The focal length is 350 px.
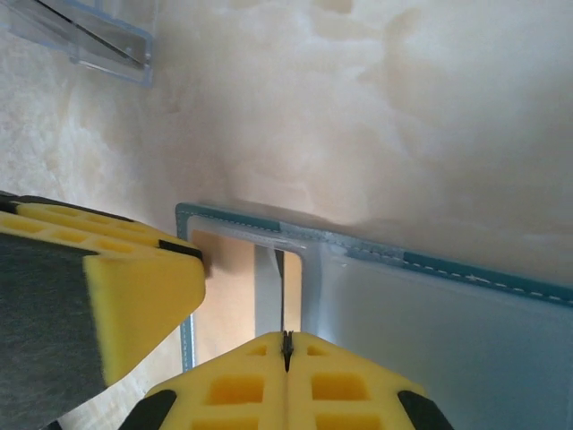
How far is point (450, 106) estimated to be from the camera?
0.256ft

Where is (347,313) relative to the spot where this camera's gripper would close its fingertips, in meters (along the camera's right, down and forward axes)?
(0.017, -0.009, 0.005)

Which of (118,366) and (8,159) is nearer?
(118,366)

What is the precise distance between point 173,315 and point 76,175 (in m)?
0.188

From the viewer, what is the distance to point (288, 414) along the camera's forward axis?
0.188 feet

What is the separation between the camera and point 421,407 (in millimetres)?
58

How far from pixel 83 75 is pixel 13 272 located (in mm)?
177

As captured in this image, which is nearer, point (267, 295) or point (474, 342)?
point (474, 342)

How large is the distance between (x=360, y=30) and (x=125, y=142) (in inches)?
5.69

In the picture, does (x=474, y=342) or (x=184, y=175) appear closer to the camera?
(x=474, y=342)

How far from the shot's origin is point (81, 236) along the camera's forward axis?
104 mm

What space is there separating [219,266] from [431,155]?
87 millimetres

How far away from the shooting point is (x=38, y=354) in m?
0.086

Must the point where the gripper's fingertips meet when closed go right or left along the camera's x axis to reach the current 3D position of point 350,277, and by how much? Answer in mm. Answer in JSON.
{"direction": "right", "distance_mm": 17}

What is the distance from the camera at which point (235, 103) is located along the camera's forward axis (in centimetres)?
12.6

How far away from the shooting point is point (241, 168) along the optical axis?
0.128 m

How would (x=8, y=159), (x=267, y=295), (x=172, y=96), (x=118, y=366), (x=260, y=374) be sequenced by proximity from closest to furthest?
(x=260, y=374) → (x=118, y=366) → (x=267, y=295) → (x=172, y=96) → (x=8, y=159)

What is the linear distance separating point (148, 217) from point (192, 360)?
7.6 centimetres

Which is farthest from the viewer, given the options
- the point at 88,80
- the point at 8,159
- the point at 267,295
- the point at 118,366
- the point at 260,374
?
the point at 8,159

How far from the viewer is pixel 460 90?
7.6 centimetres

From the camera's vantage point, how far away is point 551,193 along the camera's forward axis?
6.8 cm

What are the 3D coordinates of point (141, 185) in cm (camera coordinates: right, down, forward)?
(-7.5, -1.7, 18.3)

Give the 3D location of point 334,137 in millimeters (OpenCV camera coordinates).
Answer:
(13, -23, 100)

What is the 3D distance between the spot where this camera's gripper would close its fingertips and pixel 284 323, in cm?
2.2

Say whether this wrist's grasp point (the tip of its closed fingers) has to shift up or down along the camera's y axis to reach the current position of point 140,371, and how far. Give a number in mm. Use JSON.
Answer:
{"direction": "down", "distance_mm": 61}

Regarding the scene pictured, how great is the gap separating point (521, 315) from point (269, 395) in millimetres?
51

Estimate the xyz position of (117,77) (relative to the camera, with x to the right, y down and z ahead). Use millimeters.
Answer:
(-89, -74, 183)
